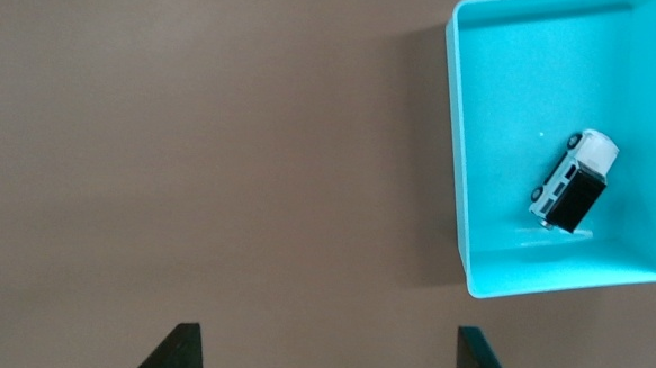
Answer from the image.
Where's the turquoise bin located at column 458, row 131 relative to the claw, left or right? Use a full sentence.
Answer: With the gripper as reference, the turquoise bin located at column 458, row 131 sits to the right.
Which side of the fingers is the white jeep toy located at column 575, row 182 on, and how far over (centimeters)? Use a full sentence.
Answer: Centering the tool tip on the white jeep toy located at column 575, row 182 calls for a sideways translation of 26.4 centimeters right.
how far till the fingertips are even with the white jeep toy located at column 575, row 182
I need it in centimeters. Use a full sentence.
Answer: The approach-axis offset between the TCP and the white jeep toy located at column 575, row 182 is 34.7 centimeters.
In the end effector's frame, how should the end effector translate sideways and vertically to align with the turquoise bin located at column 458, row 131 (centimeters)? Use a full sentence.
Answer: The alignment correction needed for the turquoise bin located at column 458, row 131 in the gripper's own frame is 11.5 centimeters right and 7.4 centimeters up.
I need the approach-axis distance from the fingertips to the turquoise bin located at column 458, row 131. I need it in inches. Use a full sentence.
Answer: Projected onto the approach axis, the distance from the fingertips to the turquoise bin located at column 458, row 131 comes to 12.1 inches.
